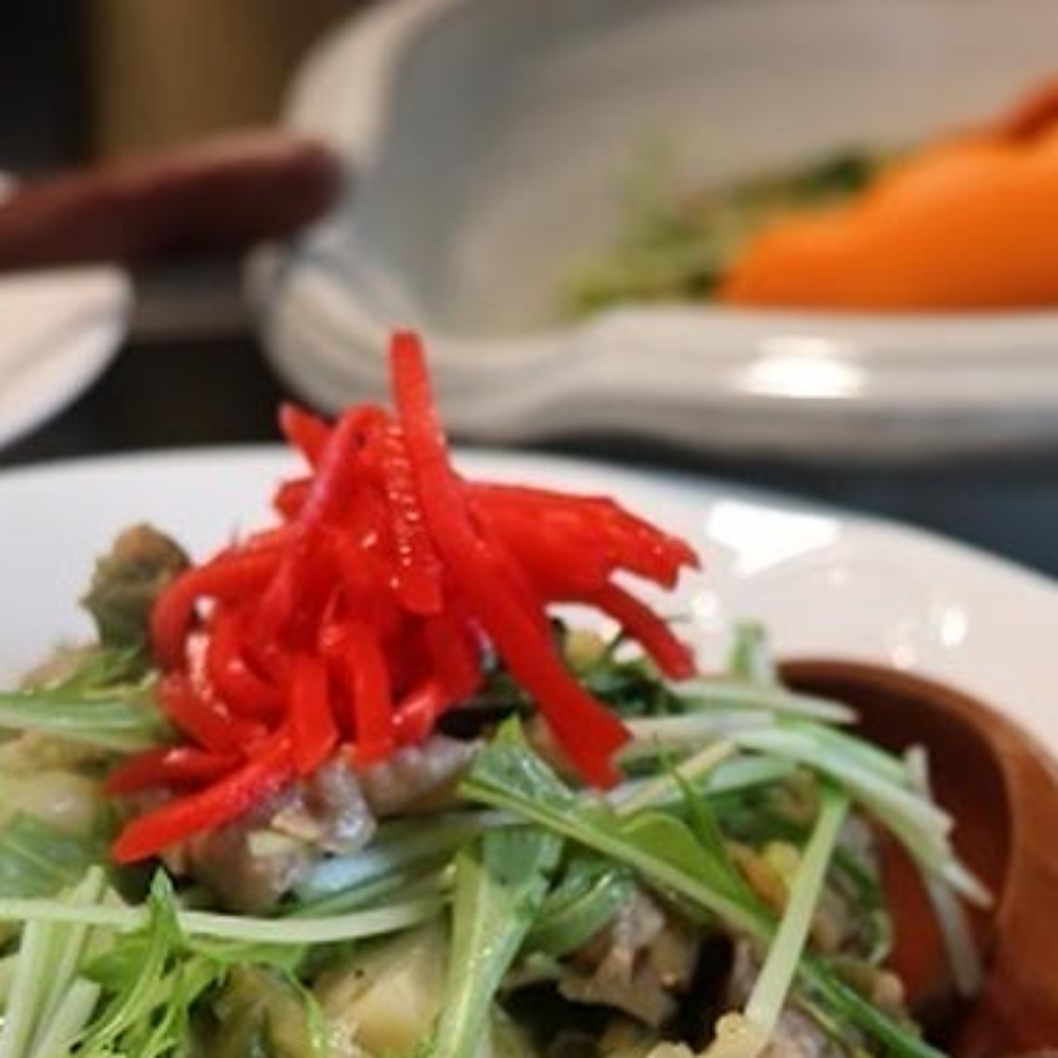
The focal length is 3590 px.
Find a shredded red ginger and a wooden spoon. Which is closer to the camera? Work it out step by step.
Shredded red ginger: at (380, 613), depth ~ 35.4 cm
Wooden spoon: at (76, 215), depth ~ 59.4 cm
Compare the depths: 35.4 < 59.4
Answer: shredded red ginger
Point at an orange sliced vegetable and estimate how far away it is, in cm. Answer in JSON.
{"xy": [1031, 224], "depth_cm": 62.3}
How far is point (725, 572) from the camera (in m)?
0.45
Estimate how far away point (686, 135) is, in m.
0.82
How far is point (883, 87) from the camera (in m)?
0.83
